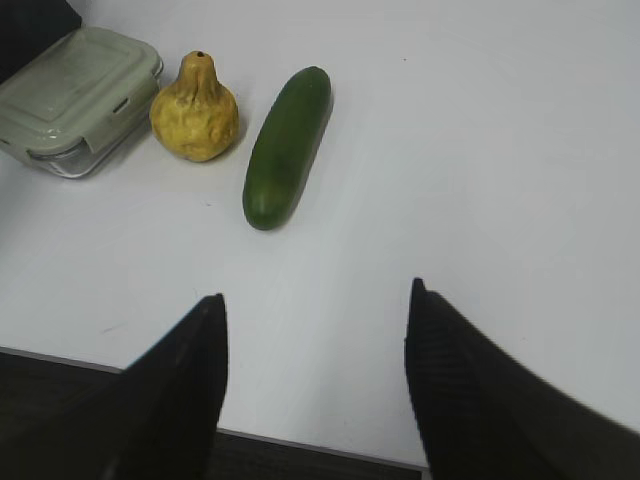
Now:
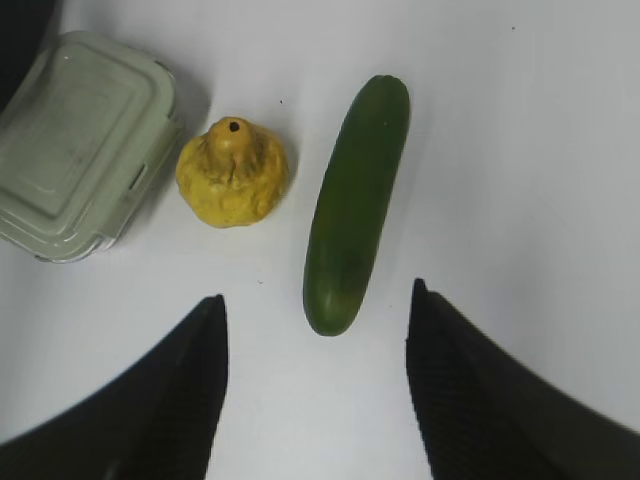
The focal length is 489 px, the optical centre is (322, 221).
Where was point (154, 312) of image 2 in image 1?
[113, 226]
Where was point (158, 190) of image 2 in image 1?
[132, 145]
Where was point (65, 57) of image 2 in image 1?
[81, 36]
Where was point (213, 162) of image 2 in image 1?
[182, 82]
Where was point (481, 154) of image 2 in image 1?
[385, 126]
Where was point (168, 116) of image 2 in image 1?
[152, 71]
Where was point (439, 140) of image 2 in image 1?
[354, 118]
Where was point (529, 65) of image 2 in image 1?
[417, 78]
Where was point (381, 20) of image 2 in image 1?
[313, 53]
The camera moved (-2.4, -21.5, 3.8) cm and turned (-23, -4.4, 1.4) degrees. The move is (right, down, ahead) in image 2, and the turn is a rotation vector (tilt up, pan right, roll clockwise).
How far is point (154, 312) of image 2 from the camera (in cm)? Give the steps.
Same point in image 1: (113, 226)
Lens distortion: small
Without the rotation = (113, 226) rotated by (23, 4.4, -1.4) degrees = (140, 27)
Parallax in y = 27 - 312 = -285 px
Pixels from centre = 27 - 221 = -194 px
Depth = (focal length * move down - pixels from centre * move ahead) / parallax = (489 * (-21.5) - (-194) * 3.8) / (-285) = (-10513.5 - (-737.2)) / (-285) = -9776.3 / (-285) = 34.3 cm
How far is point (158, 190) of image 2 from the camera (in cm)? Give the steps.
Same point in image 1: (132, 145)
Lens distortion: small
Without the rotation = (132, 145) rotated by (23, 4.4, -1.4) degrees = (144, -71)
Parallax in y = -71 - 190 = -261 px
Pixels from centre = -71 - 221 = -292 px
Depth = (focal length * move down - pixels from centre * move ahead) / parallax = (489 * (-21.5) - (-292) * 3.8) / (-261) = (-10513.5 - (-1109.6)) / (-261) = -9403.9 / (-261) = 36.0 cm
